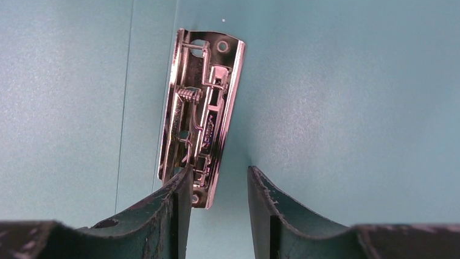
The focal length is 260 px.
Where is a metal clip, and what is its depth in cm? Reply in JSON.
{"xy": [209, 52], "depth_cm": 13.0}
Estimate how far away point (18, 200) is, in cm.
15.5
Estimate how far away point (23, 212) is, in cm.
15.8
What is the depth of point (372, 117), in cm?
14.7
